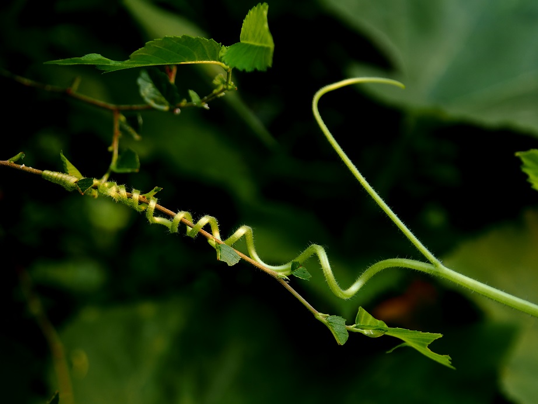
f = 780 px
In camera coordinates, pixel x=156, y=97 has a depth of 20cm.
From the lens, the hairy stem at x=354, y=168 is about 18cm away.
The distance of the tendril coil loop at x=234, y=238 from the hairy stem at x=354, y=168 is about 3cm.
